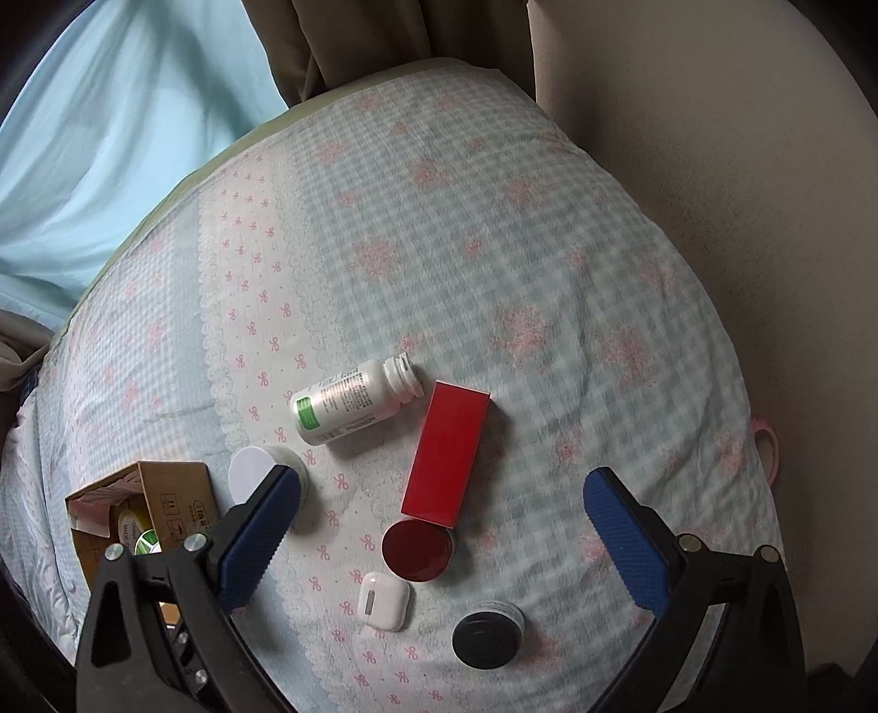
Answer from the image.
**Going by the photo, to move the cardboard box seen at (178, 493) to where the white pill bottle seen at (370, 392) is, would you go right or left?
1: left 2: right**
2

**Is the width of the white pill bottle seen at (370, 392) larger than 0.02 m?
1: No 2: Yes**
2

